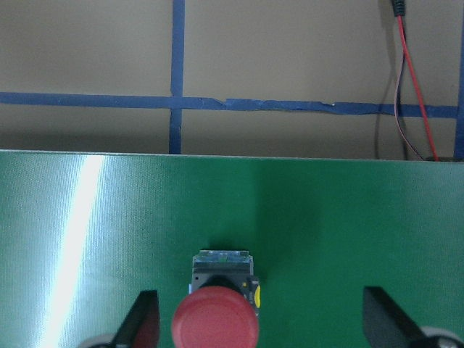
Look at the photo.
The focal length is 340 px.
1. In a straight line, how far is the red button seen at (213, 318) from the fingertips?
2.5 centimetres
2. In a straight line, how far is the yellow button seen at (258, 289) from the fingertips?
4.9 centimetres
